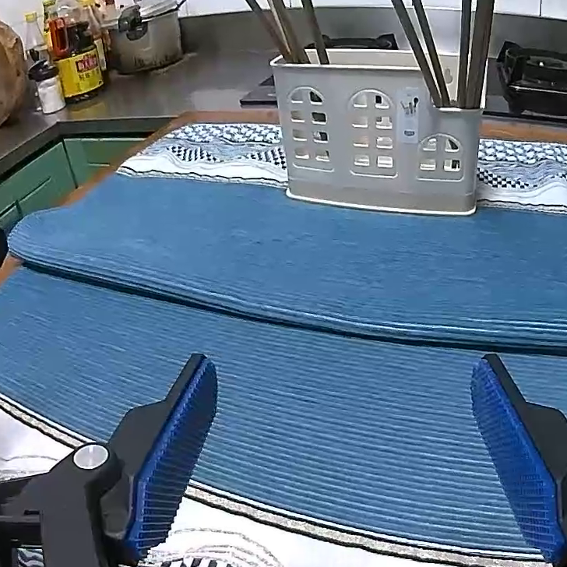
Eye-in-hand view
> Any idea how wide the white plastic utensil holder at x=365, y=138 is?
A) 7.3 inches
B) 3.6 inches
A
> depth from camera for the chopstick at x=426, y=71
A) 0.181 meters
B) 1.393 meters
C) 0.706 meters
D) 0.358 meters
D
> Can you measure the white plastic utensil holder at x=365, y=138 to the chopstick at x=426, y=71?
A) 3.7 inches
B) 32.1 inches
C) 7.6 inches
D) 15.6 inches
A
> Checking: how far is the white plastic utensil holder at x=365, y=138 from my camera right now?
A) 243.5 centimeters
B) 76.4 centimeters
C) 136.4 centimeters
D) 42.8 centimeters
D
